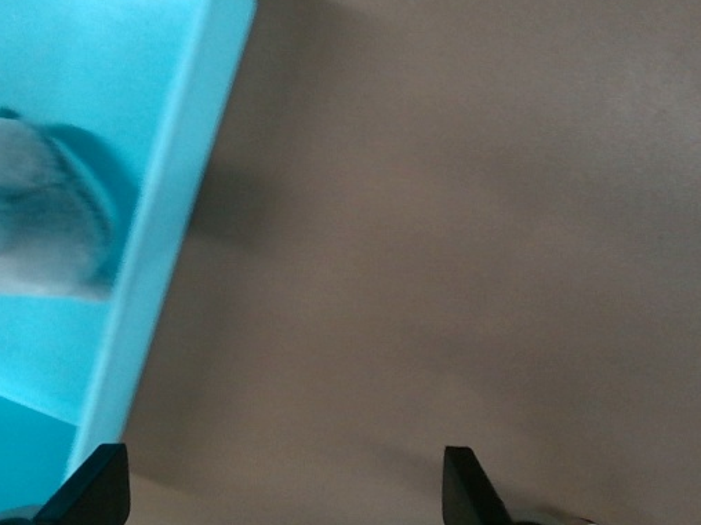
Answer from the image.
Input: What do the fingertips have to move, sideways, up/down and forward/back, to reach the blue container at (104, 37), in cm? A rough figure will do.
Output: The blue container is 10 cm left, 17 cm up and 12 cm forward.
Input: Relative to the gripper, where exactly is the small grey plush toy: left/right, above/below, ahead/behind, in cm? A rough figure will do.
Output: About 12 cm left, 8 cm up and 8 cm forward.
